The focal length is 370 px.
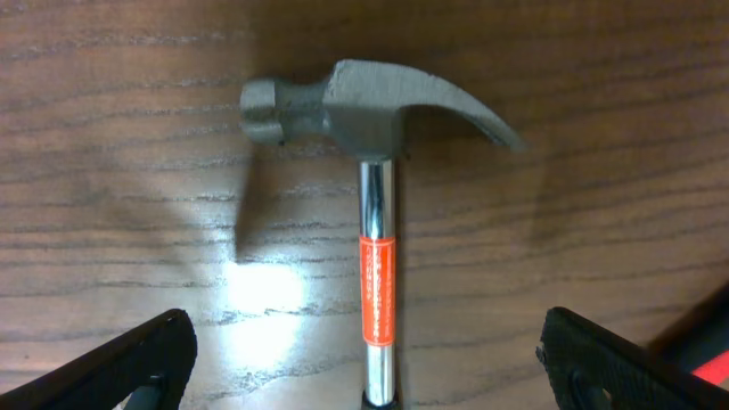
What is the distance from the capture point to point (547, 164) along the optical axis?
0.336 feet

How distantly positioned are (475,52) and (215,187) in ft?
0.261

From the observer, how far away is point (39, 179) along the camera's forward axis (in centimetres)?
10.7

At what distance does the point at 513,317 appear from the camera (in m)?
0.119

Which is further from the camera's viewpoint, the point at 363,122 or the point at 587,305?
the point at 587,305

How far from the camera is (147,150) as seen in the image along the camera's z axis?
104 millimetres

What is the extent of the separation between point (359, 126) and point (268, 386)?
0.329 feet

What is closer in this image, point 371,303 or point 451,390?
point 371,303

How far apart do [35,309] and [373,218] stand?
11.9cm

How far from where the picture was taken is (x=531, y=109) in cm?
9.8

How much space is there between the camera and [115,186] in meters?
0.107

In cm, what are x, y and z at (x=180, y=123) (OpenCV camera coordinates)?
(-5.0, -2.2, 10.1)

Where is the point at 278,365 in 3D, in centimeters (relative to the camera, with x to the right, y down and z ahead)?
(-2.9, 5.6, 12.8)

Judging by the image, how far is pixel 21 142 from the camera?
0.340ft

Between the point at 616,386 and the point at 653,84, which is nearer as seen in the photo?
the point at 616,386

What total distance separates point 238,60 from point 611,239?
11.7 centimetres

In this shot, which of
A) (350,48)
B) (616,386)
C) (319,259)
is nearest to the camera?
(616,386)

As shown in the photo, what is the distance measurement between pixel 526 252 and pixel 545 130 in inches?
1.44

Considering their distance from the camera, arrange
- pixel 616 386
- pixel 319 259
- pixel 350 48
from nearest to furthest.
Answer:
1. pixel 616 386
2. pixel 350 48
3. pixel 319 259

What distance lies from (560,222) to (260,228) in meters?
0.089

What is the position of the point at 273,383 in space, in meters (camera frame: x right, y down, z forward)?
(-0.031, 0.064, 0.131)

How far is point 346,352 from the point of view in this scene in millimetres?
125

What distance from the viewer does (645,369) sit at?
0.212 feet
